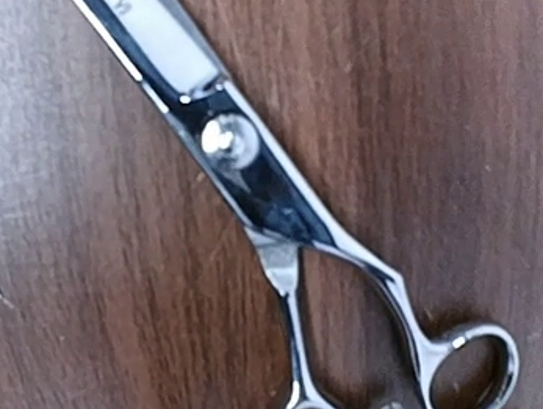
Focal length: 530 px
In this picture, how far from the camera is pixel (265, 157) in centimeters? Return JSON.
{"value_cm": 8}

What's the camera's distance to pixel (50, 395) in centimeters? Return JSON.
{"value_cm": 9}

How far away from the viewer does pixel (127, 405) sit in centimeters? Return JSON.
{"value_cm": 9}

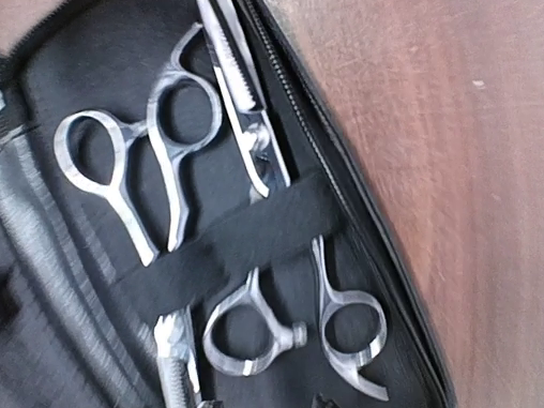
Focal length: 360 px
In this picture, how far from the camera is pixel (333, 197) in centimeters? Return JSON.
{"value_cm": 11}

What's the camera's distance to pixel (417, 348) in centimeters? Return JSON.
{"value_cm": 11}

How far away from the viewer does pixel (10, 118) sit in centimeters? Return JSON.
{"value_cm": 11}

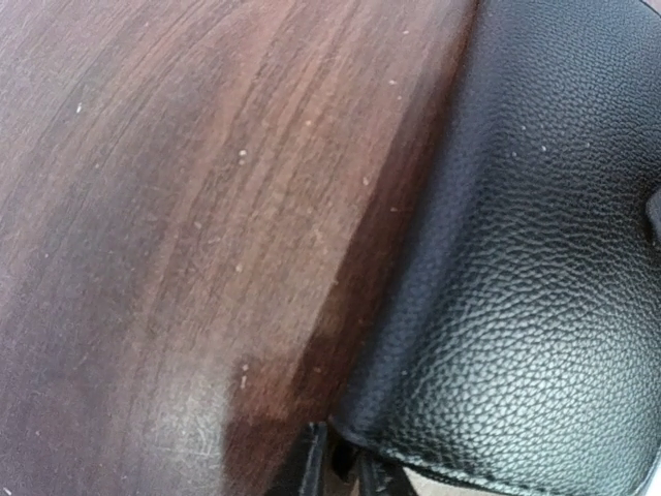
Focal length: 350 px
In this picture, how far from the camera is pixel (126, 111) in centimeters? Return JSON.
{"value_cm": 10}

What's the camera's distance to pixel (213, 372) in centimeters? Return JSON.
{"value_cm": 9}

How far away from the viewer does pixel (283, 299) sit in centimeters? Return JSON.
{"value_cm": 10}

